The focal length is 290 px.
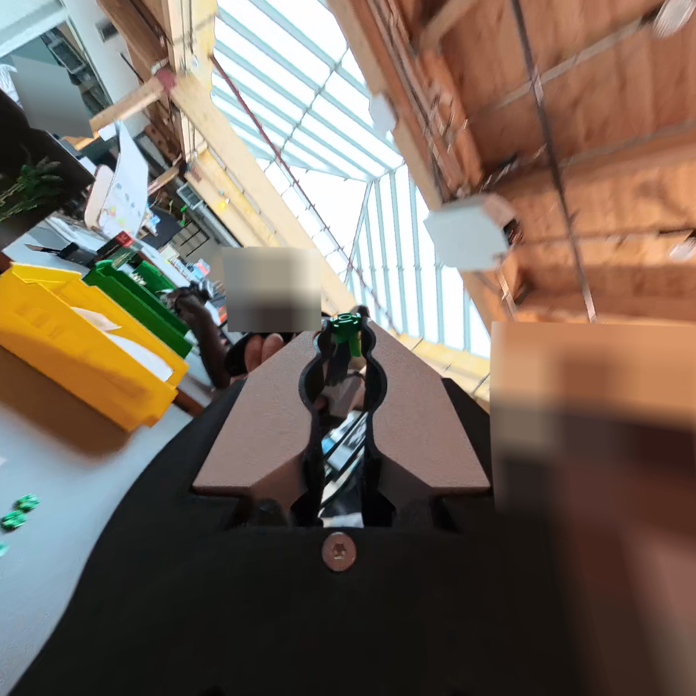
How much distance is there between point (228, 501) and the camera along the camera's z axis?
2.43 inches

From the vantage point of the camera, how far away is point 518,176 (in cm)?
252.9

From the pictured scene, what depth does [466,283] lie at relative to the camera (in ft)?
10.351

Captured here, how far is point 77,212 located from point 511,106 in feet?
11.068

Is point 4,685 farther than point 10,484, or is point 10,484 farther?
point 10,484

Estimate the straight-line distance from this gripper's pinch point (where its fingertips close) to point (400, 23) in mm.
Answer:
2978

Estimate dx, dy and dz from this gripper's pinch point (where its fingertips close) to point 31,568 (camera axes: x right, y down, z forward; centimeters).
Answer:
(-26.7, 20.1, 9.5)

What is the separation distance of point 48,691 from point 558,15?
287.8 centimetres

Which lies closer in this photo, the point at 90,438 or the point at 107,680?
the point at 107,680

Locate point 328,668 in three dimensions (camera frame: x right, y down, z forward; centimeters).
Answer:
(-0.3, 4.3, 3.9)

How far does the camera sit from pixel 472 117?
2.469 m

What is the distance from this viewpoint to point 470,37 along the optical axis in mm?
2086

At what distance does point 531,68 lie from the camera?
157.3 cm

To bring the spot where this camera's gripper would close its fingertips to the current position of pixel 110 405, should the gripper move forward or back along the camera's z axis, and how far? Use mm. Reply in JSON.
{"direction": "forward", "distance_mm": 326}

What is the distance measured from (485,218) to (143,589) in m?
2.373

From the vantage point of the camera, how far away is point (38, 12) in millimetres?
4245

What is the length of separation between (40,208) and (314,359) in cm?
49.6

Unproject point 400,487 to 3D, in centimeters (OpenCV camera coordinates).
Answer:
(1.2, 3.3, 6.9)

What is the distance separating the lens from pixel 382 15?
2.004m

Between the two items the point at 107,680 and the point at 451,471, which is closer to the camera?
the point at 107,680

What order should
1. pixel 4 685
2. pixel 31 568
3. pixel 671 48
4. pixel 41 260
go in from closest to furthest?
pixel 4 685 < pixel 31 568 < pixel 41 260 < pixel 671 48

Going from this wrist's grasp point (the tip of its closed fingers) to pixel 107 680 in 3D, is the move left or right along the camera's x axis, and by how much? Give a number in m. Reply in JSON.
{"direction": "left", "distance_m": 0.031}

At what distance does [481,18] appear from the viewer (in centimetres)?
196.7

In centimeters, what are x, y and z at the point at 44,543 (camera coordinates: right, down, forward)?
(-28.0, 18.0, 26.9)

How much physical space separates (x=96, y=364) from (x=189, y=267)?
4.675 metres

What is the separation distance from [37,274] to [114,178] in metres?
0.927

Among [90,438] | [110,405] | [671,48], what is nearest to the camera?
[90,438]
